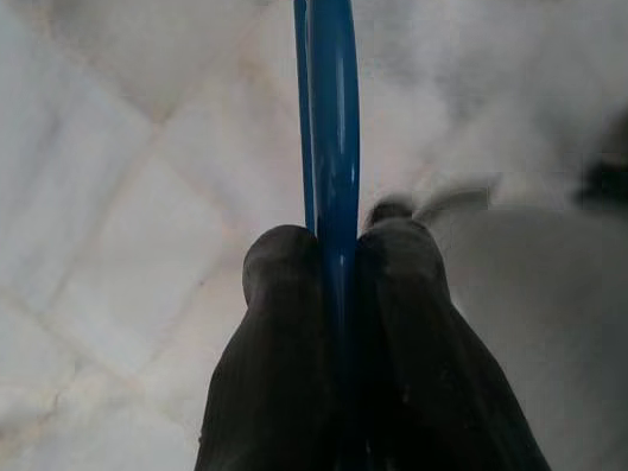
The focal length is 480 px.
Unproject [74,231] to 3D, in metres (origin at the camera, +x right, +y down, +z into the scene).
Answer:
(-0.301, -0.004, 0.588)

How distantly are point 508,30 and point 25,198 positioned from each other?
0.616 metres

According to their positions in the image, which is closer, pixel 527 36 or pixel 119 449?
pixel 527 36

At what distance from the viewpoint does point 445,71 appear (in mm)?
558

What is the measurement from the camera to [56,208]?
583 millimetres

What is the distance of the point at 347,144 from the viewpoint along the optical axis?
0.086m

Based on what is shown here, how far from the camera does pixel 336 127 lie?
0.086 metres

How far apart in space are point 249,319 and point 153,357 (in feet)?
1.957

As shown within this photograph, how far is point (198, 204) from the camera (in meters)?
0.583

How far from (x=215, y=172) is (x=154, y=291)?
0.170 metres

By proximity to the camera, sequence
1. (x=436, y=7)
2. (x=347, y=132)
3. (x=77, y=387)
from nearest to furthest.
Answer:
(x=347, y=132) < (x=436, y=7) < (x=77, y=387)

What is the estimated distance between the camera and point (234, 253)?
1.943 feet

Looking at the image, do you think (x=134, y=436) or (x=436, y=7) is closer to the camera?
(x=436, y=7)

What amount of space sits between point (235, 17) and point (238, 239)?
262 mm

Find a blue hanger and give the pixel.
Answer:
(324,86)

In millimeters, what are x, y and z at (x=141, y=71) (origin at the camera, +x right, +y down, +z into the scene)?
(-204, -194, 556)

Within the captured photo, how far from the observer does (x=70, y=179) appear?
22.74 inches

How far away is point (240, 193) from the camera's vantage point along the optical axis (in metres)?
0.581
